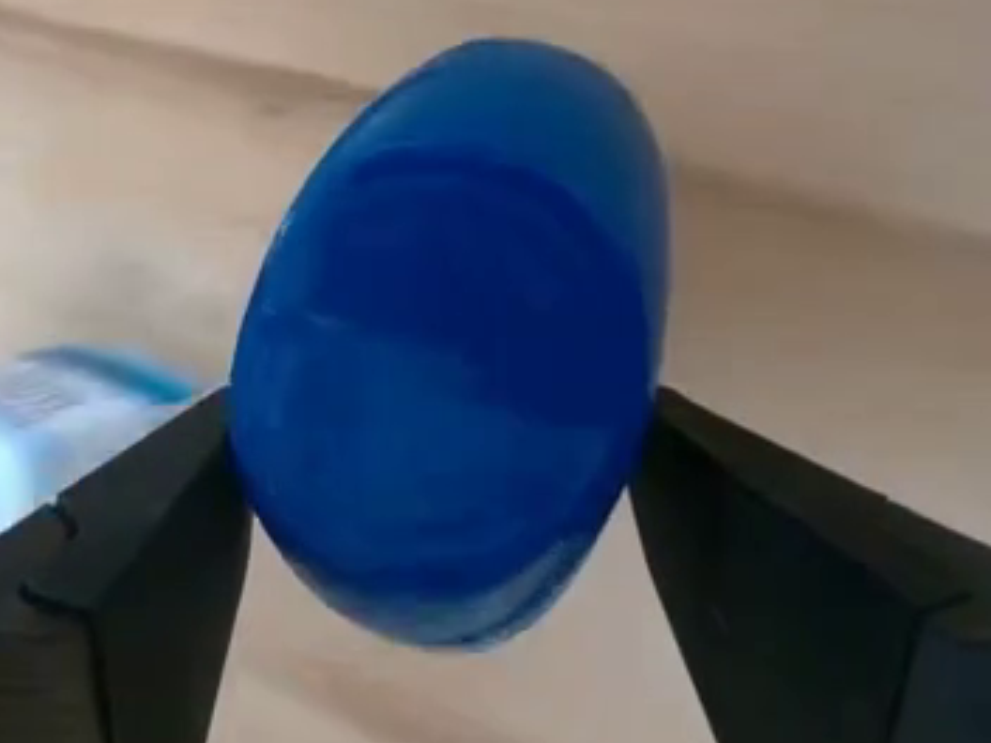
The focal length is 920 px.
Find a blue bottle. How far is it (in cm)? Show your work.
Location: (457, 310)
Edges: (262, 272), (650, 401)
Apparent span = √((650 − 262)² + (401 − 272)²) = 409 px
Real span ≈ 3.9 cm
Distance from the camera = focal length × real span / apparent span = 920 × 3.9 / 409 = 8.8 cm
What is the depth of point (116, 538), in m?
0.068
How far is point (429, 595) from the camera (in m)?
0.087
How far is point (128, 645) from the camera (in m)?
0.065
